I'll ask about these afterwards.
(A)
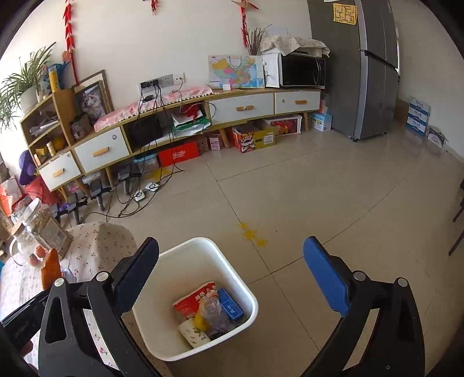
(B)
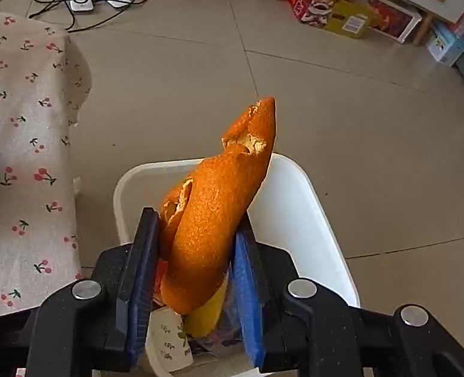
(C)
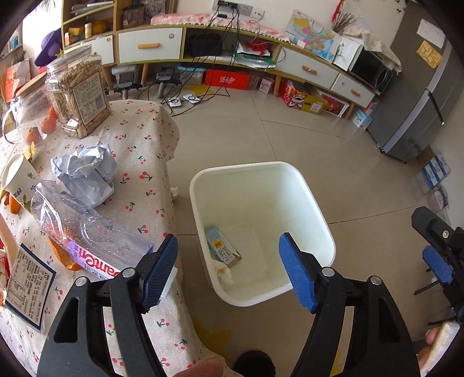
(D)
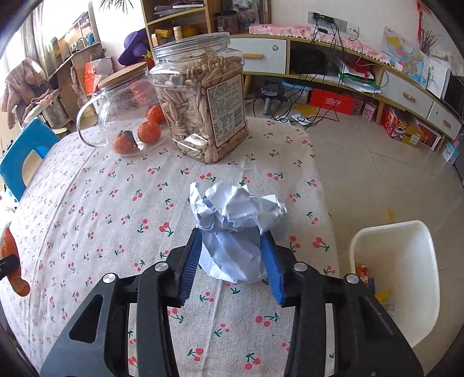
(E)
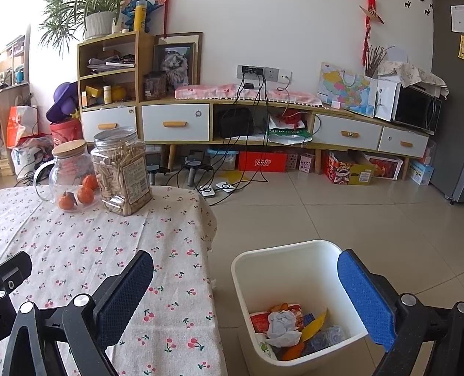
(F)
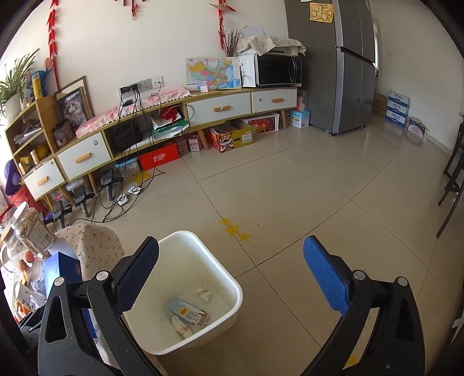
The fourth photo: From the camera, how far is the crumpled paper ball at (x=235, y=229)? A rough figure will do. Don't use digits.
Eleven centimetres

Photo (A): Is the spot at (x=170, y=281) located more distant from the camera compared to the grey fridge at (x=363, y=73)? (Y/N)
N

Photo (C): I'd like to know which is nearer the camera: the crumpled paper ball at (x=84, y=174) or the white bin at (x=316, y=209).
The crumpled paper ball

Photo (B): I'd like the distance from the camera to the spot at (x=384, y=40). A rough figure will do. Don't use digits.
One hundred thirty-five centimetres

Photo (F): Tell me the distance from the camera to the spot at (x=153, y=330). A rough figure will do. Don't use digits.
Twenty-seven centimetres

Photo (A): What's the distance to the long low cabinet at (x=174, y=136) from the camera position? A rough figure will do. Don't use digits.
One hundred three centimetres

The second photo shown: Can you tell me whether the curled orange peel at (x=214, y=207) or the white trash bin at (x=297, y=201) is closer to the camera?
The curled orange peel

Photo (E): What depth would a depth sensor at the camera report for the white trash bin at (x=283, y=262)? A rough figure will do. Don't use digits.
Forty-three centimetres

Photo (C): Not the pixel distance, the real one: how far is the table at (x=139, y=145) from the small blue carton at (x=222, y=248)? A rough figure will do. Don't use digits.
Thirty-four centimetres

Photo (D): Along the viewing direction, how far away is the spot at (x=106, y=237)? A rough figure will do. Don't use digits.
Seventeen centimetres

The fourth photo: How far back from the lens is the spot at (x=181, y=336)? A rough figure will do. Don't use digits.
Eleven centimetres

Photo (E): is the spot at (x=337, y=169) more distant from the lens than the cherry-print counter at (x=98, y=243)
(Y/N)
Y

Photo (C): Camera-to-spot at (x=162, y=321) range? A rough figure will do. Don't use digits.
Thirteen centimetres

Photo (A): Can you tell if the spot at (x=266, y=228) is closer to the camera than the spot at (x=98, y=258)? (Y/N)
N

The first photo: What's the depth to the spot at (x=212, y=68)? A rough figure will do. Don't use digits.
One hundred nine centimetres

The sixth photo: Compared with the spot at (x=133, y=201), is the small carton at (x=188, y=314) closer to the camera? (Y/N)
Y

